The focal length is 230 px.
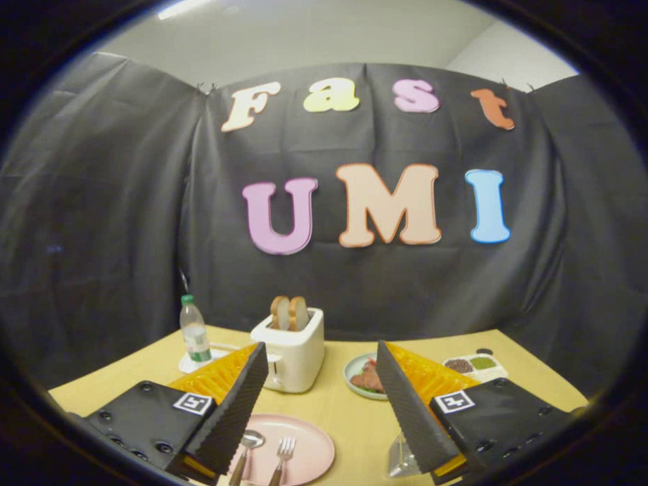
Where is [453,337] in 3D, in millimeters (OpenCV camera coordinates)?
(403, 333, 577)

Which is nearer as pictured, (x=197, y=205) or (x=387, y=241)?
(x=387, y=241)

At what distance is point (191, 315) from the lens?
45.5 cm

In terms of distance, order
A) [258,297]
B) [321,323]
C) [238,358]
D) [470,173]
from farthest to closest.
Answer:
[258,297] → [470,173] → [321,323] → [238,358]

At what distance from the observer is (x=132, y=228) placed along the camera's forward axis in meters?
0.67

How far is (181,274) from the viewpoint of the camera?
0.87m

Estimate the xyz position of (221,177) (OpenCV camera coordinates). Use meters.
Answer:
(-0.409, -0.304, 0.825)

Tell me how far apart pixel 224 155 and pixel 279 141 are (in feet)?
0.82

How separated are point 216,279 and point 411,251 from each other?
2.441 feet

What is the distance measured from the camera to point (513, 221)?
0.58m

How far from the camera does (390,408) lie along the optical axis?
12.75 inches

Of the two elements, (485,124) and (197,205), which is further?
(197,205)

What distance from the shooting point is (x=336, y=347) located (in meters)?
0.61

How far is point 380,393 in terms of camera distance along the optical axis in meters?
0.35

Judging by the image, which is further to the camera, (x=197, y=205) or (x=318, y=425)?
(x=197, y=205)

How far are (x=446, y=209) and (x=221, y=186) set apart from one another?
816mm

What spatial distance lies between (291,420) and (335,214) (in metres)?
0.65

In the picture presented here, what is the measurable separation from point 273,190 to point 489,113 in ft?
3.01

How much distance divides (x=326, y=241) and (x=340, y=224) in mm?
80

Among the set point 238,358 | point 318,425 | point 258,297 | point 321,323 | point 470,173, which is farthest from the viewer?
point 258,297

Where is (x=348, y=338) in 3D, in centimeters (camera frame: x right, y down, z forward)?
(8.7, 38.9, 75.2)

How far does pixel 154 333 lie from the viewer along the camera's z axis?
0.72 m

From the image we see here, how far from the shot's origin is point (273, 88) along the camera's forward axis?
2.492 ft
